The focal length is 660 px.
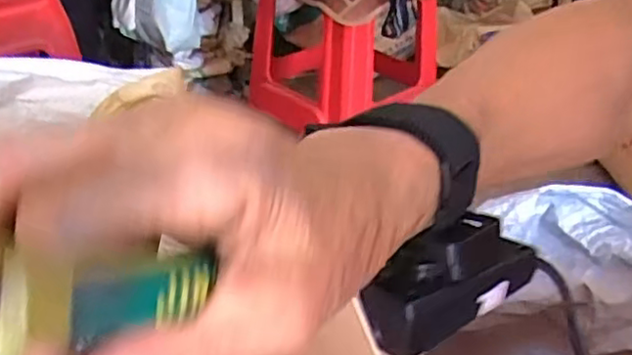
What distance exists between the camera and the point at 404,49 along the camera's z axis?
2.13m

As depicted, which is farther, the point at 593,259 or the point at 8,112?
the point at 593,259

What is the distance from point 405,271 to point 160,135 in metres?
0.12

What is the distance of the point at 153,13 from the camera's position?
1.81 m

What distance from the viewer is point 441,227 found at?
0.804ft

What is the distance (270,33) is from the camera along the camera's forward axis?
1.70 meters

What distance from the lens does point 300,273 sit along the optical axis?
0.17m

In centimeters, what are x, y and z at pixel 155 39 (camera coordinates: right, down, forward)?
(-44.6, -38.4, 184.7)

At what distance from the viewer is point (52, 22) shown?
1.29m

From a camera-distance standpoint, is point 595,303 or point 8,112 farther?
point 595,303

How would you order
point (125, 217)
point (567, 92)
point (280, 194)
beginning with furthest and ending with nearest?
point (567, 92) > point (280, 194) > point (125, 217)

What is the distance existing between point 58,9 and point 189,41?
22.71 inches

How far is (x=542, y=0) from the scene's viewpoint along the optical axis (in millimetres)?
2210

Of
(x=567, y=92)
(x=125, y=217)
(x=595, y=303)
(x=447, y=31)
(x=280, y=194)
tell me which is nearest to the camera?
(x=125, y=217)

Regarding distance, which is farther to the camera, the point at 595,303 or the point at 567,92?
the point at 595,303

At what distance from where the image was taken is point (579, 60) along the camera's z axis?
294 millimetres

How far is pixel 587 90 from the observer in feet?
0.94

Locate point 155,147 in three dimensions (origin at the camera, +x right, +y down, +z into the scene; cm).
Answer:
(-3.8, -0.7, 15.8)

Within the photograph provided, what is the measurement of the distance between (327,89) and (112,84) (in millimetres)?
1137

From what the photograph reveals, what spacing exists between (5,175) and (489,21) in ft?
6.87

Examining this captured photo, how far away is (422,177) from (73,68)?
0.34 m

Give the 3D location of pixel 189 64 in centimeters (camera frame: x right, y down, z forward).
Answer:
(-37.0, -33.3, 194.5)

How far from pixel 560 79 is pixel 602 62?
2.6 cm
